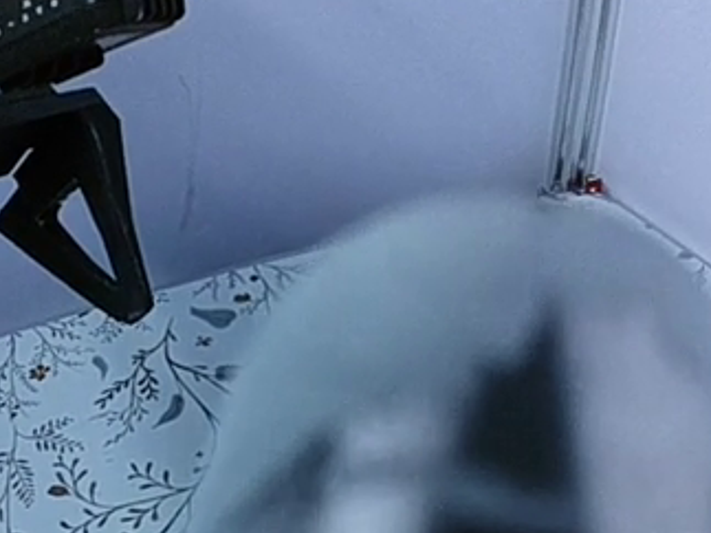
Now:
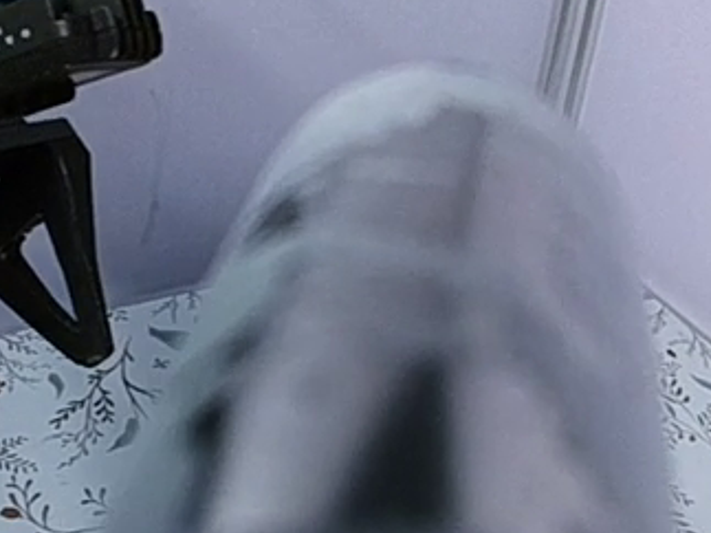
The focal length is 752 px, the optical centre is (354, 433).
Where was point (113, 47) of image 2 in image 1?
[138, 10]
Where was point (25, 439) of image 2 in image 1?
[71, 420]
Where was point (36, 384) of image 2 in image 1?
[80, 367]
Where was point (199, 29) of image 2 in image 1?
[222, 14]
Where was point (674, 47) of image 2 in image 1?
[696, 4]
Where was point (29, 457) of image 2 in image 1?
[75, 436]
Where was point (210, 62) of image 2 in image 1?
[236, 46]
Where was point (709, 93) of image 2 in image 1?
out of view
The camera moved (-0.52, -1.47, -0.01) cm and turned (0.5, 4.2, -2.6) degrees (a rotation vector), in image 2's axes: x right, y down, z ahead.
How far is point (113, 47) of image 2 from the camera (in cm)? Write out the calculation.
Match in image 1: (138, 10)
Lens distortion: too large to triangulate
Depth by eye ≈ 15.3 cm
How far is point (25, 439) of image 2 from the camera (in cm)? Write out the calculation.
Match in image 1: (71, 420)
Lens distortion: too large to triangulate
Depth by eye ≈ 38.0 cm
